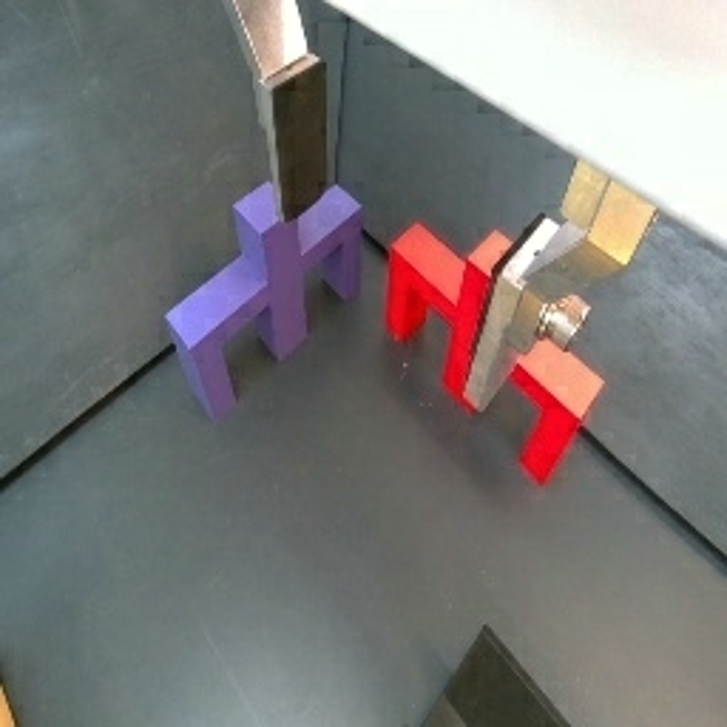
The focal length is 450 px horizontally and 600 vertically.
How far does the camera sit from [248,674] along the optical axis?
10.10 inches

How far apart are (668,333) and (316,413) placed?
24.7 cm

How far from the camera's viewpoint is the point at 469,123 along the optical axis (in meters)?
0.370

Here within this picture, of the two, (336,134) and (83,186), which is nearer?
(83,186)

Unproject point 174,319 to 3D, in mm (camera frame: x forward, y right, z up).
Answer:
(293, -119, 23)

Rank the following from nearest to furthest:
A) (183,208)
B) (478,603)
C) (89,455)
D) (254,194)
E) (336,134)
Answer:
(478,603) < (254,194) < (89,455) < (183,208) < (336,134)

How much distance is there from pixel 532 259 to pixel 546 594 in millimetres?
222

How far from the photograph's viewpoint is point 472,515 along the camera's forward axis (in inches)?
11.90

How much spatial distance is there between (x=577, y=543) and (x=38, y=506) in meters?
0.367

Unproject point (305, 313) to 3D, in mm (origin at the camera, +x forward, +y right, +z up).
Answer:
(358, -40, 32)

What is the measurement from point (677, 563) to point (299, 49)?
323 millimetres

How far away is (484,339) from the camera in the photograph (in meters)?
0.128

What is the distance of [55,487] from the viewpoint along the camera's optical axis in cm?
31.0

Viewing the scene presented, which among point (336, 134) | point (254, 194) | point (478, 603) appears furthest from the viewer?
point (336, 134)

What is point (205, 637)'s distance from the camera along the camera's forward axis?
0.266 meters

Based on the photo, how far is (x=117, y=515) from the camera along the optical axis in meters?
0.301

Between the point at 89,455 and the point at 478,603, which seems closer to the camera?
the point at 478,603

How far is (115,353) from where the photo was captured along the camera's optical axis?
0.337 m

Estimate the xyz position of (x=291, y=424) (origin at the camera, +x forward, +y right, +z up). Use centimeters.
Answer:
(33.5, -4.8, -3.3)

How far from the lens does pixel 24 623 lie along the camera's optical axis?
269mm

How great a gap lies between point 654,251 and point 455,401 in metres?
0.152

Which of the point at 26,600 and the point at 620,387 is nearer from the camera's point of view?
the point at 26,600

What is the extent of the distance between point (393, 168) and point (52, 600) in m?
0.361
